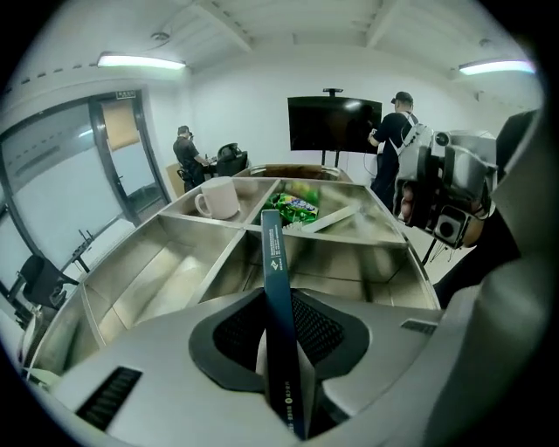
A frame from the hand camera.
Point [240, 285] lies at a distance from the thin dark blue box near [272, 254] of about 0.12 meters.
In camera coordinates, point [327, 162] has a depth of 2.42 meters.
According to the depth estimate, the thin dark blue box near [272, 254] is 0.11 meters from the camera.
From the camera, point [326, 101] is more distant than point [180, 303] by 1.42 meters.
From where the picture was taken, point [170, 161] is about 2.04 meters away.
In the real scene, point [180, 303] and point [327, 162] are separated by 2.84 meters, point to point.
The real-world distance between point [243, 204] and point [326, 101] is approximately 2.33 meters.
